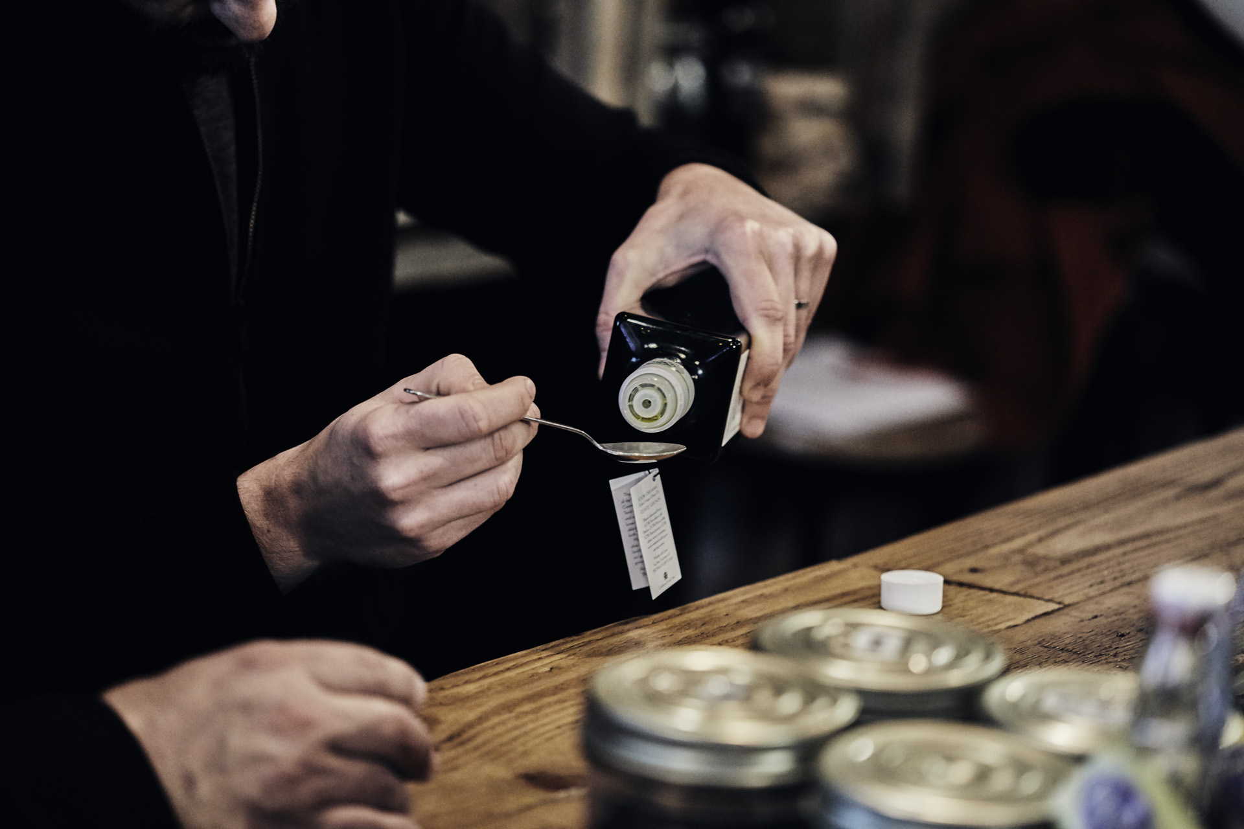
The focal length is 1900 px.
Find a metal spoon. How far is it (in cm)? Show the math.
Position in the image: (608, 449)
Endpoints: (402, 389), (685, 449)
Size in the image = √((685 - 402)² + (449 - 389)²) = 289 px
True size ≈ 16.4 cm
Depth = focal length · true size / size in the image = 1900 · 16.4 / 289 = 107.8 cm
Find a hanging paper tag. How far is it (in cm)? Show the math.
Position in the image: (646, 531)
Endpoints: (635, 475), (659, 594)
Size in the image = √((659 - 635)² + (594 - 475)²) = 121 px
True size ≈ 6.9 cm
Depth = focal length · true size / size in the image = 1900 · 6.9 / 121 = 108.3 cm
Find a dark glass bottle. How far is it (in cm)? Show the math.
Position in the image: (677, 368)
Endpoints: (662, 440), (702, 271)
Size in the image = √((702 - 662)² + (440 - 271)²) = 174 px
True size ≈ 9.9 cm
Depth = focal length · true size / size in the image = 1900 · 9.9 / 174 = 108.1 cm
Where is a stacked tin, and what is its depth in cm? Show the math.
Position in the image: (888, 658)
Endpoints: (757, 633), (993, 677)
Size in the image = √((993 - 757)² + (677 - 633)²) = 240 px
True size ≈ 10.5 cm
Depth = focal length · true size / size in the image = 1900 · 10.5 / 240 = 83.1 cm
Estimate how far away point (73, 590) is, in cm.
102.5
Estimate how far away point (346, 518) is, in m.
1.027
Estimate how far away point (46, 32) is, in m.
1.123
